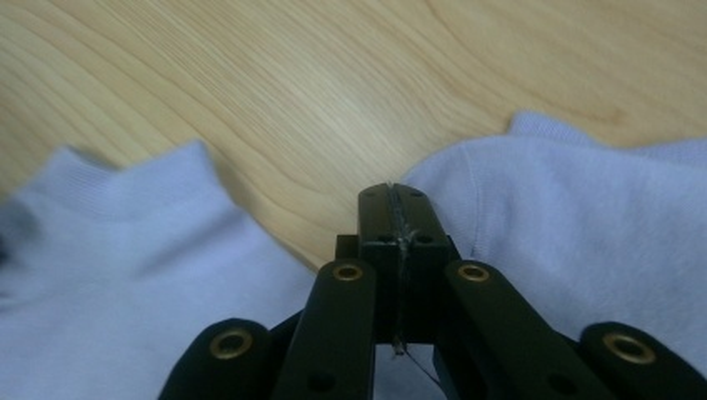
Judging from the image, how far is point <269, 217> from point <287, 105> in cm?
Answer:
4.4
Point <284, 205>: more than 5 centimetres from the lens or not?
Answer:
Yes
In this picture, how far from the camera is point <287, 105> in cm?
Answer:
13.7
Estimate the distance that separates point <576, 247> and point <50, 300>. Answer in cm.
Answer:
16.7
